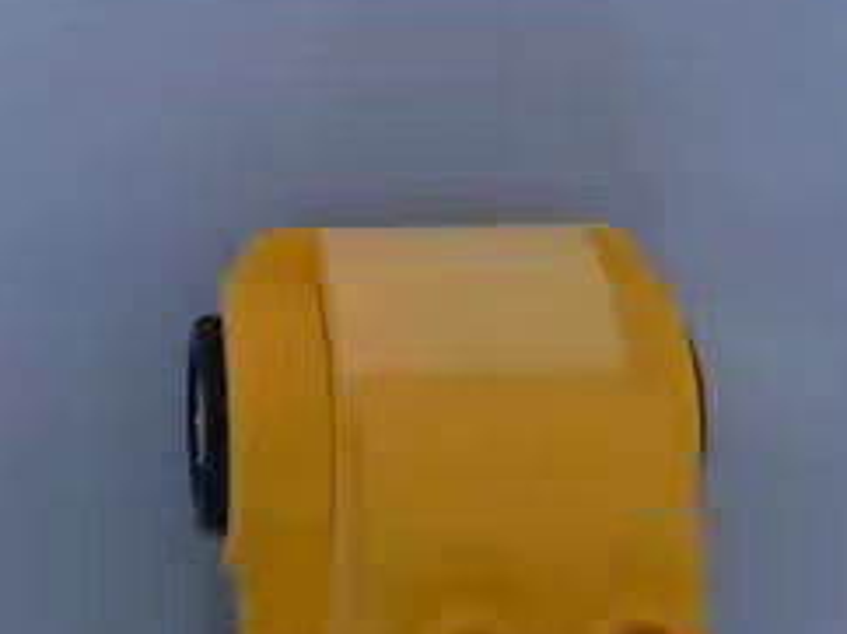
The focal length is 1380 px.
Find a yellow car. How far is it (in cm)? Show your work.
Pixel: (505, 467)
Edge pixels: (232, 590), (705, 590)
Size in pixels = 705 − 232 = 473 px
Real size ≈ 4.7 cm
Depth = focal length × real size ÷ size in pixels = 1380 × 4.7 ÷ 473 = 13.7 cm
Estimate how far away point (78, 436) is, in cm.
18.0
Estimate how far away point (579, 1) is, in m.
0.191
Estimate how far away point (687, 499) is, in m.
0.131
